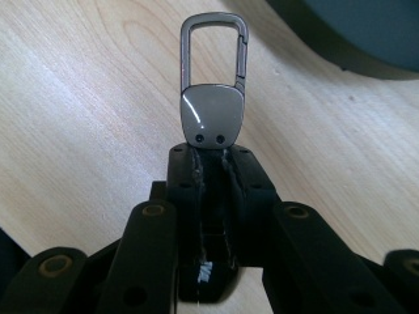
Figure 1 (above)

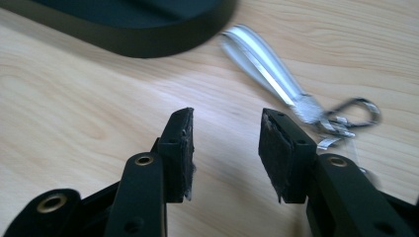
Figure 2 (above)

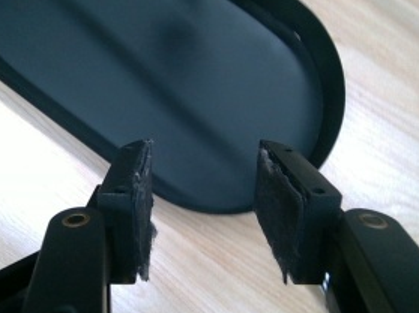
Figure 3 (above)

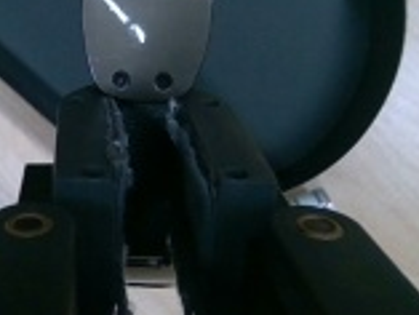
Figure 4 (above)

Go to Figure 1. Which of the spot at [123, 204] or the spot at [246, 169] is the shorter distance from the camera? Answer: the spot at [246, 169]
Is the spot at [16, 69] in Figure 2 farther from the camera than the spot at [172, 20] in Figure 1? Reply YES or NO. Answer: YES
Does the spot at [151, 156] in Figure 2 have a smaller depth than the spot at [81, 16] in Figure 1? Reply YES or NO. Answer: YES
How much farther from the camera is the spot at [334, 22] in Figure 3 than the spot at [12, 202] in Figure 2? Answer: 4.8 inches
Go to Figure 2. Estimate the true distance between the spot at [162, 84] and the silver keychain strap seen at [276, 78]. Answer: 3.2 inches
